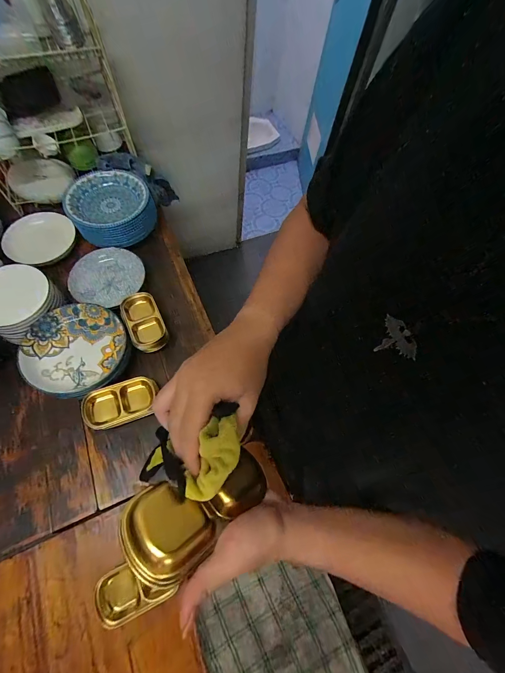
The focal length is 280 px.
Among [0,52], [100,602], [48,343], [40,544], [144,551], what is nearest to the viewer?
[144,551]

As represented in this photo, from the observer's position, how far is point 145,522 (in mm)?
243

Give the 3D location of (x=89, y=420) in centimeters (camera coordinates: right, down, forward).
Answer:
(-35.1, 18.2, 59.9)

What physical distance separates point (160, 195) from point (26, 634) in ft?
3.658

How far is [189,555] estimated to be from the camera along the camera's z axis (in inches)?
9.23

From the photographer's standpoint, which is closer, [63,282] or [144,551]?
[144,551]

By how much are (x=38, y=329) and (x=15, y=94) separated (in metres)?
0.746

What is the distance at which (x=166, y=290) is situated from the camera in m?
0.830

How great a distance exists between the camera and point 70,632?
20.79 inches

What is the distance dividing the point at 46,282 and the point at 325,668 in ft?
3.403

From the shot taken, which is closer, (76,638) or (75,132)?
(76,638)

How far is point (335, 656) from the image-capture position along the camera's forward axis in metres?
0.523

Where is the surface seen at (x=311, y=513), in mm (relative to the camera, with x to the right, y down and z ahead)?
(61, 182, 286)

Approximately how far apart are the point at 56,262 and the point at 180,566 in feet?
2.832

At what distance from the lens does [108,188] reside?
2.851 feet

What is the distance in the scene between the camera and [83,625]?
0.531 m

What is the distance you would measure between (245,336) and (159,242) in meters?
0.749

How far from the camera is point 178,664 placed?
0.515 metres

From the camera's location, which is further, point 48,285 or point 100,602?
point 48,285

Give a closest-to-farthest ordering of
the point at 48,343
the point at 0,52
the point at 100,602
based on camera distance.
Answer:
1. the point at 100,602
2. the point at 48,343
3. the point at 0,52

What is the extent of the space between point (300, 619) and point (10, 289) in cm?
99.2

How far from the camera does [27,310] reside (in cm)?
74.8

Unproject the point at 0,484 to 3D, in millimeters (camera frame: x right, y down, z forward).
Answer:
(-552, 325, 609)
